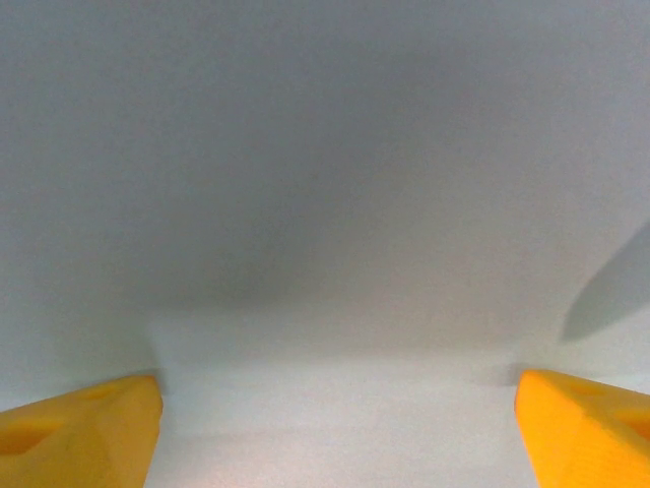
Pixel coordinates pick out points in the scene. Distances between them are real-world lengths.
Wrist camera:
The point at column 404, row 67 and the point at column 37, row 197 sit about 7.6 cm from each other.
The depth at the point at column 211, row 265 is 8.5 cm.
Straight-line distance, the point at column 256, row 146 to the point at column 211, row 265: 2.7 cm.
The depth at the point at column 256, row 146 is 7.6 cm.
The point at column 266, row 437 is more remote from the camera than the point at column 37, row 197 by 2.6 cm.
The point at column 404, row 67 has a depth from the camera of 7.1 cm.
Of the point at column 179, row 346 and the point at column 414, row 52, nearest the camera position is the point at column 414, row 52.
